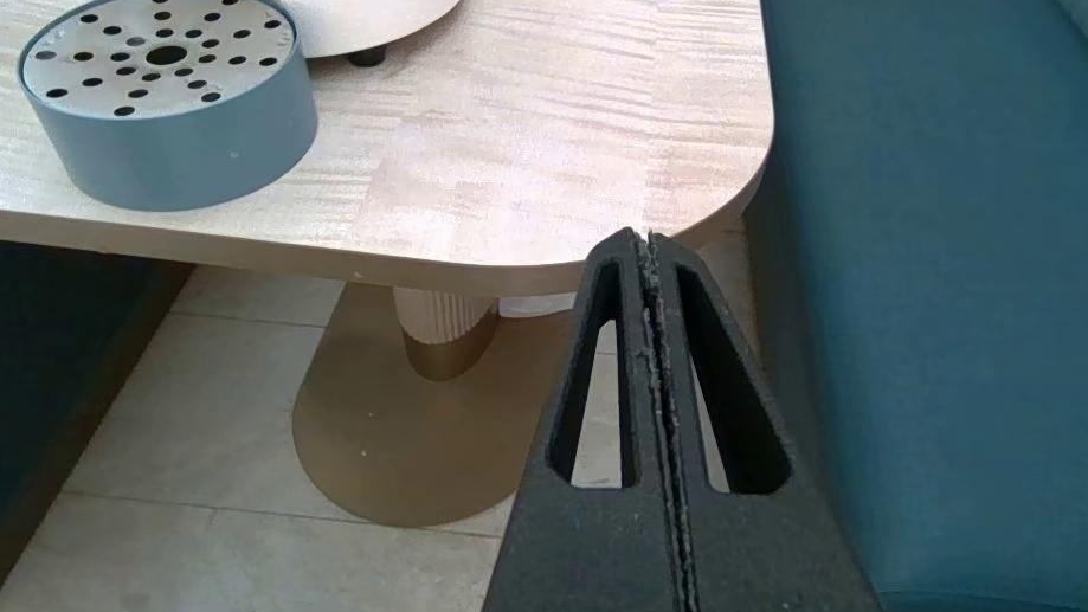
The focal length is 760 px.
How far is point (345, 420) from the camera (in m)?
1.116
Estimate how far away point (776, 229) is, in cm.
97.3
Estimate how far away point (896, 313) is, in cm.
76.0
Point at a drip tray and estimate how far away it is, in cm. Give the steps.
Position in the image: (167, 92)
Edge pixels: (45, 129), (306, 64)
Span in the image = sqrt((306 - 45)**2 + (129 - 64)**2) = 269 px
Actual span ~ 11.0 cm
Depth = focal length * actual span / span in the image = 760 * 11.0 / 269 = 31.1 cm
